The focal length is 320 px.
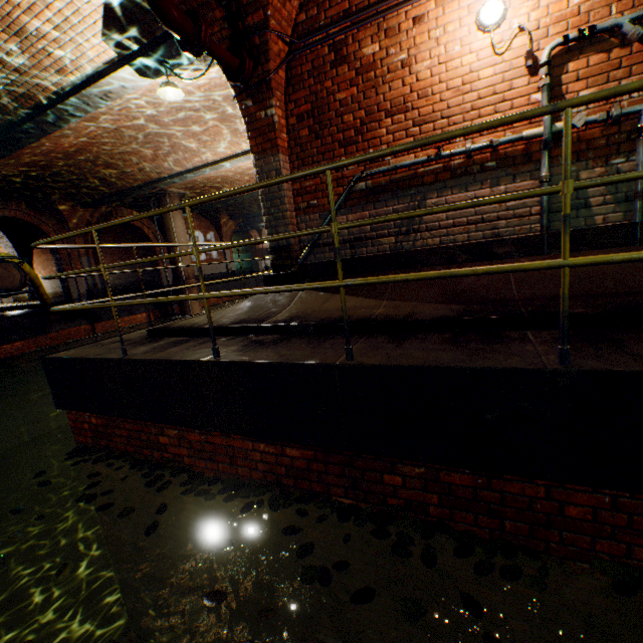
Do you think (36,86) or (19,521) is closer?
(36,86)

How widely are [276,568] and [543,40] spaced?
5779mm

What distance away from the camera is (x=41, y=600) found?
21.6 ft

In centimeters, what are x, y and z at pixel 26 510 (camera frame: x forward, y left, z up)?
(917, 841, -540)

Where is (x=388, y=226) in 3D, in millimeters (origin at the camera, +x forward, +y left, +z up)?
(4148, -862, 1225)

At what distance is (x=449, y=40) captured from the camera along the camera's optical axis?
346 centimetres

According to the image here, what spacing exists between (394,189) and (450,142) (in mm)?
770

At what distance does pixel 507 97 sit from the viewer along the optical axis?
132 inches

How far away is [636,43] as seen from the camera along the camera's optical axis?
9.53 feet

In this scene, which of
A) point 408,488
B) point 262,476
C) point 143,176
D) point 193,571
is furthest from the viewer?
point 143,176

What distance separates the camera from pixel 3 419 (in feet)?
35.8

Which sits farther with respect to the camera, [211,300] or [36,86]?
[211,300]

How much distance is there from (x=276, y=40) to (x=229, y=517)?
18.0 ft

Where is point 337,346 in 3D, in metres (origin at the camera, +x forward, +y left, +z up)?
(2.71, -0.13, -0.21)

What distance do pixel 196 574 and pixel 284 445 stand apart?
243 cm

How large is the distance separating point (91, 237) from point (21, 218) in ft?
8.65

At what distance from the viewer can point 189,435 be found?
3.22m

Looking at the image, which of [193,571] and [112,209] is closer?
[193,571]

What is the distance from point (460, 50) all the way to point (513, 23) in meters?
0.50

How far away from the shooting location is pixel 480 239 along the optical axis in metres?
3.75

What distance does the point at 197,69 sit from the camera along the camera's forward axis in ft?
20.3

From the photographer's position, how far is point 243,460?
2982mm

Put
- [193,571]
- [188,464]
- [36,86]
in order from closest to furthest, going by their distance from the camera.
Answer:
[188,464] → [193,571] → [36,86]
